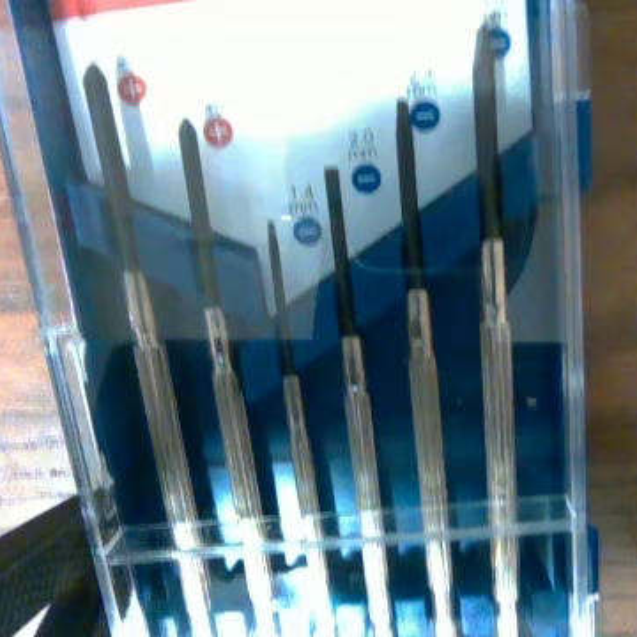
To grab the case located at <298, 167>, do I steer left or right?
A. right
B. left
B
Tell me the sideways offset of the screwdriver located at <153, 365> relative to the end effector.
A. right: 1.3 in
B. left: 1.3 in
B
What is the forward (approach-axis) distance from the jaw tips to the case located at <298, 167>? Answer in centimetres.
0.5 cm.
